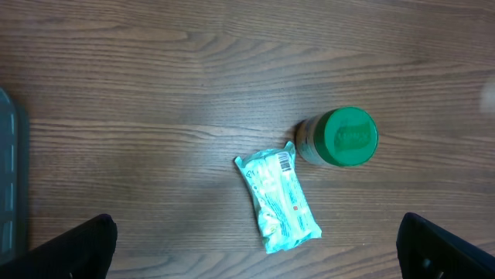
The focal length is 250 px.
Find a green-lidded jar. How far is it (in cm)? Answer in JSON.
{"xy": [337, 135], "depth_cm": 26.7}
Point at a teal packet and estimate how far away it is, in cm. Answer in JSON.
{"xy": [288, 225], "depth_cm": 30.9}
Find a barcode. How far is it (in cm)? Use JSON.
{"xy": [282, 155], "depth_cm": 32.0}
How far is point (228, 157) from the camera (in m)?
0.33
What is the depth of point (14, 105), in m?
0.26
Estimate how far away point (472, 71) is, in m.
0.41
